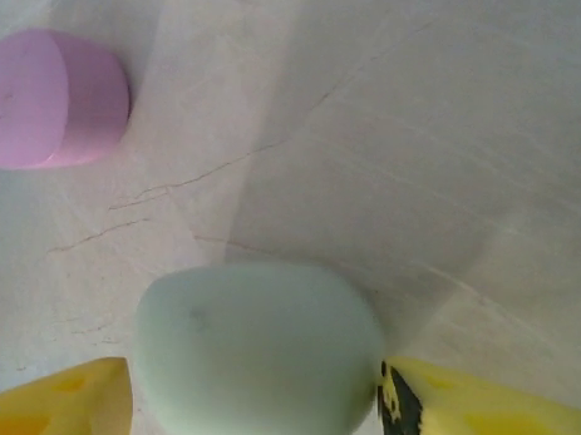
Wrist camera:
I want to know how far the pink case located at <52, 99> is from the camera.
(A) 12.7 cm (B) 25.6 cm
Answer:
A
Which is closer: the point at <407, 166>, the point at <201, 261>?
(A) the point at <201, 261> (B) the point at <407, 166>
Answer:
B
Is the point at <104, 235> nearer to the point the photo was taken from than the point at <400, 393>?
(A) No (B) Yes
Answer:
A
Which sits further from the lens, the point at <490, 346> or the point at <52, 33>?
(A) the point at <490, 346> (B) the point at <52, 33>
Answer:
B
